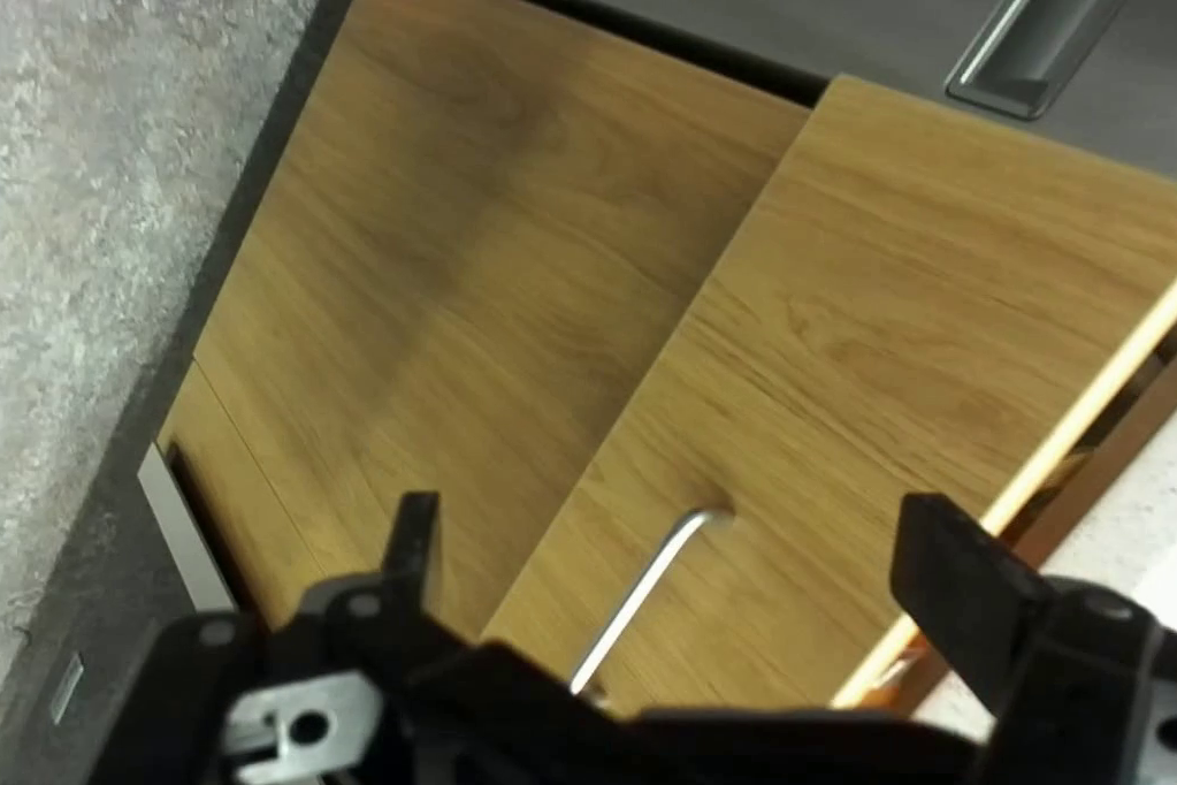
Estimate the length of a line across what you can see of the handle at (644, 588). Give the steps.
Actual size ≈ 9.0 cm
Edges: (575, 670), (713, 508)
Apparent size = √((713 − 575)² + (670 − 508)²) = 213 px
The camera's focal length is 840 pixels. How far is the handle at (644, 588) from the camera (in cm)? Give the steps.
Depth = focal length × actual size ÷ apparent size = 840 × 9.0 ÷ 213 = 35.5 cm
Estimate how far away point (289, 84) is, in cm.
94.3
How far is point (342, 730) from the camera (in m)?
0.117
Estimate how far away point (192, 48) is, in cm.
87.1
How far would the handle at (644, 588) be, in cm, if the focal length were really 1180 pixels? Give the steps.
Depth = focal length × actual size ÷ apparent size = 1180 × 9.0 ÷ 213 = 49.9 cm
